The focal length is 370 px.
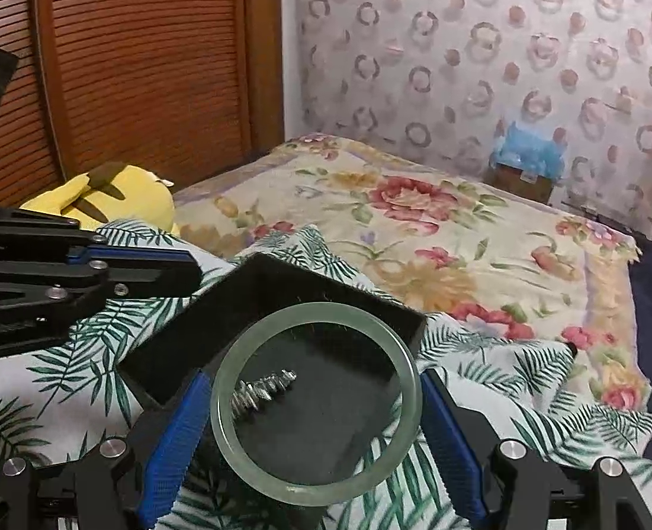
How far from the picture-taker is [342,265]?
76.9cm

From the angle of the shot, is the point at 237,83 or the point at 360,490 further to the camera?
the point at 237,83

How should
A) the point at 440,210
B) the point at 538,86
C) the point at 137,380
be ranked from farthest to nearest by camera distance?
1. the point at 538,86
2. the point at 440,210
3. the point at 137,380

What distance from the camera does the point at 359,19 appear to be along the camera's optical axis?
1.698 m

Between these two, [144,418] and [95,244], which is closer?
[144,418]

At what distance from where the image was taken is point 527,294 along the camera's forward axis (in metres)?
0.729

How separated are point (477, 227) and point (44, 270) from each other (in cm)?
102.2

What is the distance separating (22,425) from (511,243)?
3.448 ft

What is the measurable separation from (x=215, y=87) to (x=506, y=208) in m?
1.031

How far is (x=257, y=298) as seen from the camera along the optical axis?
0.846ft

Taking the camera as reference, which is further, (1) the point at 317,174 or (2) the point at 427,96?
(2) the point at 427,96

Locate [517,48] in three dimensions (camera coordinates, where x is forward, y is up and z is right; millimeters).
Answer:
(1395, 1085, 953)

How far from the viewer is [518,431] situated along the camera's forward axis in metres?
0.189

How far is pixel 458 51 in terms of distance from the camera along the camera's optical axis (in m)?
1.558

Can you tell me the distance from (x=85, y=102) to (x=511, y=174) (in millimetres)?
1694

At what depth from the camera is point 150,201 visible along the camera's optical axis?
2.221ft

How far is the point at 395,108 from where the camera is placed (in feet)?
6.245

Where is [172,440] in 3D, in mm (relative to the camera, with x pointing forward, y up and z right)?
(77, -43, -38)

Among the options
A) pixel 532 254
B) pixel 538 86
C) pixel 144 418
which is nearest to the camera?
pixel 144 418

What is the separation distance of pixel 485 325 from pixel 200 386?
2.101ft

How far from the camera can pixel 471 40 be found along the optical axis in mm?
1492

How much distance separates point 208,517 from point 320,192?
101.1 centimetres

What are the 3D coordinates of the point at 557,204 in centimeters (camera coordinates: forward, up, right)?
(167.1, 34.1, 125.2)
